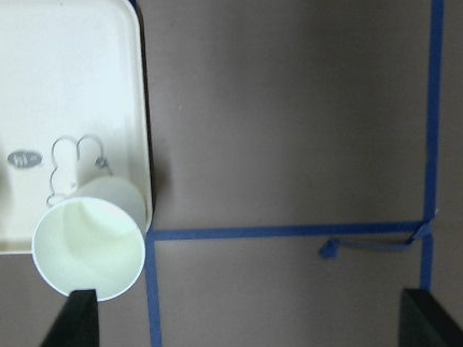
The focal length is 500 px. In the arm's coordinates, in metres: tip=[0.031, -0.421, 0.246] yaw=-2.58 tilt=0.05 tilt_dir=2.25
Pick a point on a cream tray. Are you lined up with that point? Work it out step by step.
Cream tray: at (29, 76)
Spot straight below the gripper: (230, 141)
Error right in the image ≈ -0.158 m
Error up in the image ≈ 0.058 m
Image right, in the arm's axes = (cos(yaw), sin(yaw)) = (cos(-2.58), sin(-2.58)) = (-0.846, -0.533)
Image up, in the arm's axes = (-sin(yaw), cos(yaw)) = (0.533, -0.846)
Move = error right × image right + error up × image up = -0.158 × (-0.846, -0.533) + 0.058 × (0.533, -0.846) = (0.165, 0.035) m
Target = tip + move = (0.031, -0.421) + (0.165, 0.035) = (0.196, -0.386) m
Distance to move = √(0.165² + 0.035²) = 0.169 m
Lined up (within 0.02 m)? 0.169 ≥ 0.02, so no
